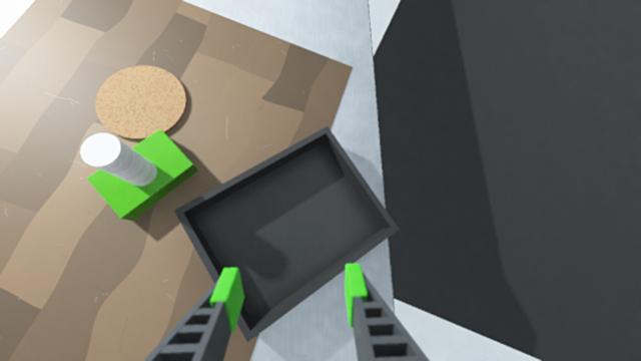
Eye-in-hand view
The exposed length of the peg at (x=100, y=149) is 60mm.
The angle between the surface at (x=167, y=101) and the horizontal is 0 deg.
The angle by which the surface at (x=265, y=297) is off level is 0 deg.
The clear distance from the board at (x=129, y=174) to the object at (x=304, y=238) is 28mm.
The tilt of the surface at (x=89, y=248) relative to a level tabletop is 0 deg.
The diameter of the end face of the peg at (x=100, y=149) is 25mm.
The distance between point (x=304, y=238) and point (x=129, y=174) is 164mm.
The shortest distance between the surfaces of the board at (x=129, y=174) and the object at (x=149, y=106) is 4mm.
